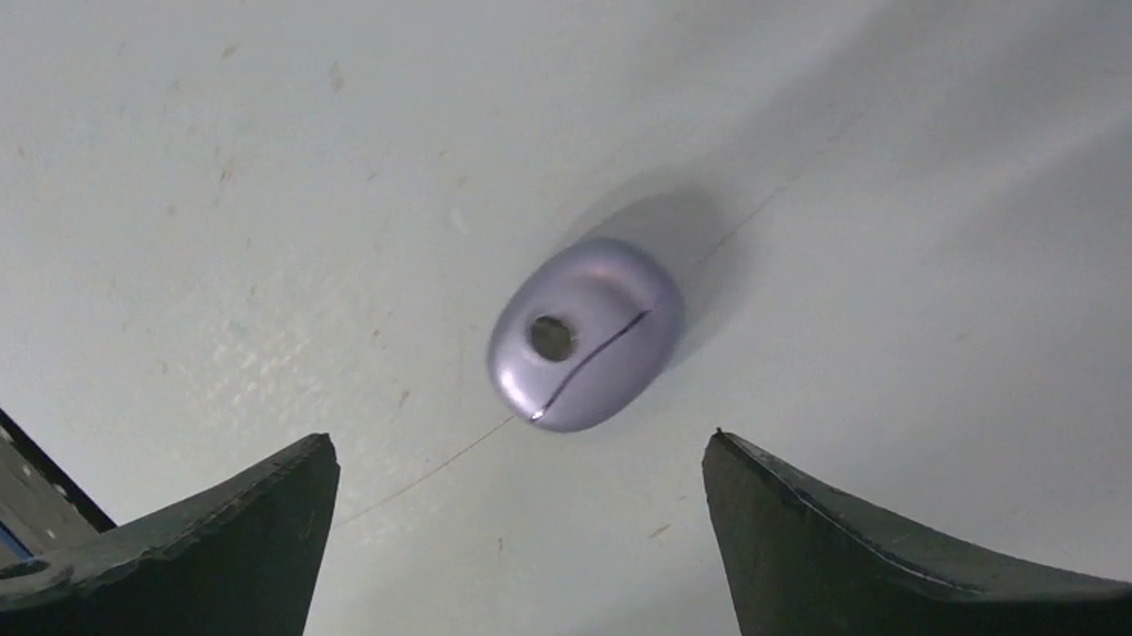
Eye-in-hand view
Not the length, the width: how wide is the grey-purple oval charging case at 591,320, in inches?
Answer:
Approx. 2.5 in
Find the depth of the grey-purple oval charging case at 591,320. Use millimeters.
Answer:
Approx. 190 mm
